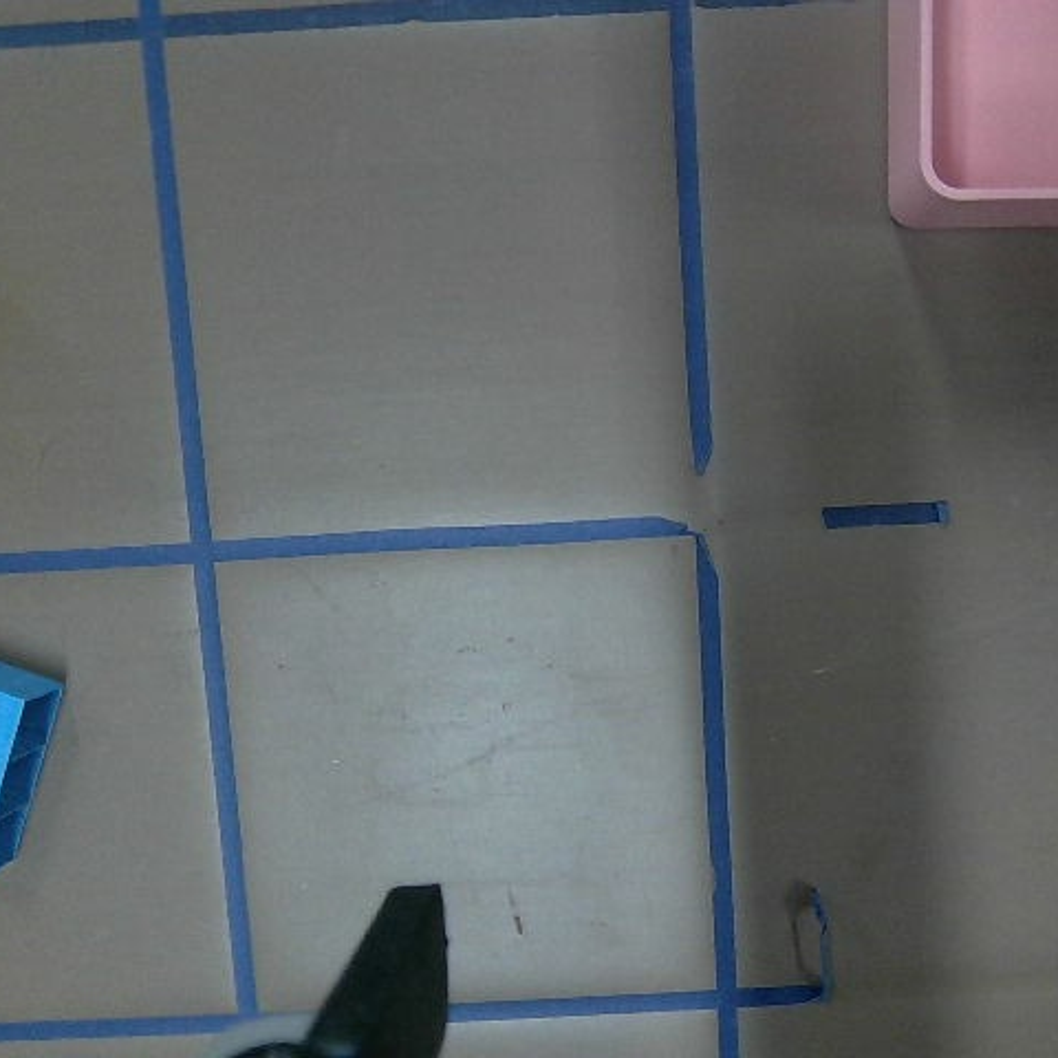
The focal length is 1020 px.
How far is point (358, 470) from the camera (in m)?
0.485
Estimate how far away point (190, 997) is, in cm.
51.3
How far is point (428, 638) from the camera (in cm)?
49.4
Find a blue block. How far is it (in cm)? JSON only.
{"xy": [7, 761], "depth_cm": 46.9}
